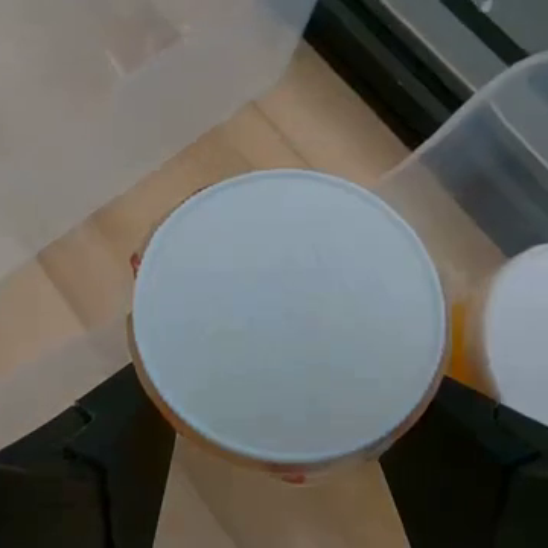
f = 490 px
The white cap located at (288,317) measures 4.3 centimeters across.
